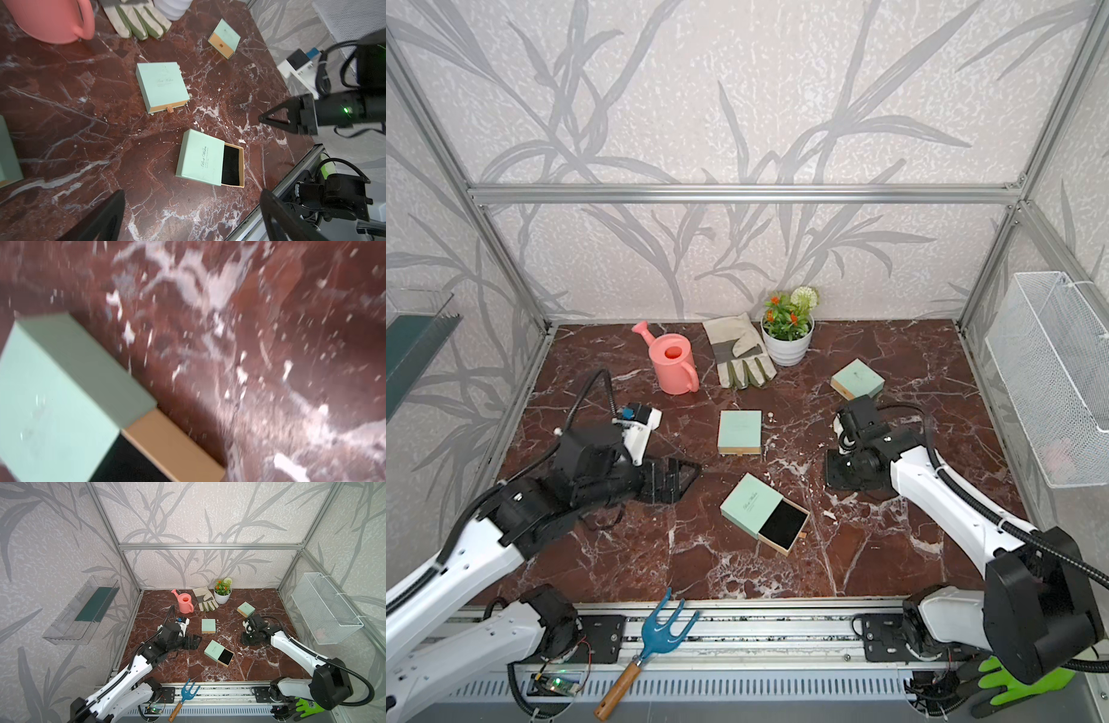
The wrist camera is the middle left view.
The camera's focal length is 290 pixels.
<question>Less than 50 centimetres from the camera: is that where the spot at pixel column 90, row 322 is?</question>
<answer>yep</answer>
<question>What's the camera depth reading for the spot at pixel column 163, row 276 in cm? No need to be exact. Spell it out.</question>
<answer>nineteen centimetres</answer>
<question>How far is the spot at pixel column 291, row 295 from me, looking through this camera in cm? No need to be exact. Spell it out.</question>
<answer>fifteen centimetres</answer>
<question>does the spot at pixel column 355, row 388 exceed 30 centimetres in distance from the camera</question>
<answer>nope</answer>
<question>How far does the spot at pixel column 174, row 426 lie from the point of view of this shot in cm? No need to be exact. Spell it out.</question>
<answer>twenty centimetres</answer>
<question>Depth to the spot at pixel column 63, row 401, please. (Unit: cm) No need to be exact. Spell it out.</question>
<answer>twenty centimetres</answer>
<question>Looking at this photo, what's the depth of the spot at pixel column 144, row 441 in cm? No need to be exact. Spell it out.</question>
<answer>eighteen centimetres</answer>
<question>Kindly provide the distance between the spot at pixel column 355, row 388 and the spot at pixel column 163, row 276. (Unit: cm) No need to be exact. Spell it out.</question>
<answer>thirteen centimetres</answer>
